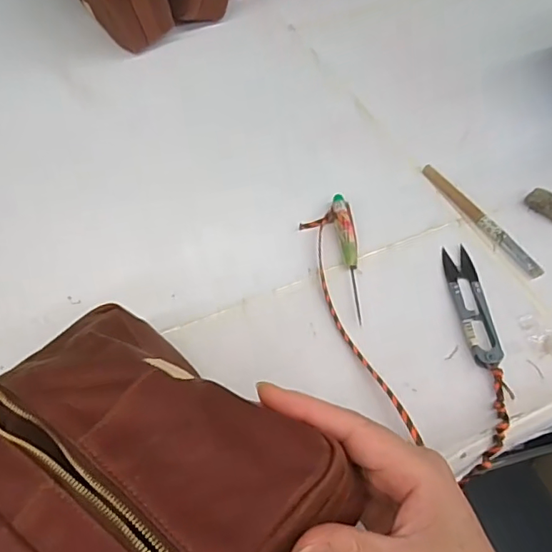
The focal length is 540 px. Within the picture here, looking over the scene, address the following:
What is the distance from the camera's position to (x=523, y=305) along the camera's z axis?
385mm

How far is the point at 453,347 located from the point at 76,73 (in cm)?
45.9

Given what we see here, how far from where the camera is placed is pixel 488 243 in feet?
1.369

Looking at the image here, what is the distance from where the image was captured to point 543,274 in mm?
400

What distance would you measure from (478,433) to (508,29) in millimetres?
484

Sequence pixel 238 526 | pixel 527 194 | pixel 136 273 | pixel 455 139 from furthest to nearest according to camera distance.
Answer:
pixel 455 139
pixel 527 194
pixel 136 273
pixel 238 526

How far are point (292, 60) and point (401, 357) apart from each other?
0.359m

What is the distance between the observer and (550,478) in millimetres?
1004

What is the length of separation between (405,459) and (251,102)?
395 mm

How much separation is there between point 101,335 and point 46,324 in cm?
11.7

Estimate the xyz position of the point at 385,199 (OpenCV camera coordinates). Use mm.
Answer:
(90, -62, 451)

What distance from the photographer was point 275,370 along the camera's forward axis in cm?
35.8

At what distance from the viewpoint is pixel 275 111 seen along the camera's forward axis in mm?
523

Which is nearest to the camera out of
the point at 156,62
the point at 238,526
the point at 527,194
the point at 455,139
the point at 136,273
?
the point at 238,526

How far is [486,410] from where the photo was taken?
335 millimetres

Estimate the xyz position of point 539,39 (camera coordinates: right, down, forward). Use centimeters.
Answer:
(28.1, -25.0, 59.7)

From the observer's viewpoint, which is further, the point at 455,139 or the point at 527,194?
the point at 455,139

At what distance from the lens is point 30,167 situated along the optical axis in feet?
1.570

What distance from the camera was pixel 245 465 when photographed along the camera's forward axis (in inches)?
8.74

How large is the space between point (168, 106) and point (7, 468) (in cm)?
39.1

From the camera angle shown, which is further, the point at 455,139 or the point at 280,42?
the point at 280,42

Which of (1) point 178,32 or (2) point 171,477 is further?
(1) point 178,32

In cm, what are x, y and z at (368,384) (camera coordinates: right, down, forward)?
(5.9, 7.0, 34.2)
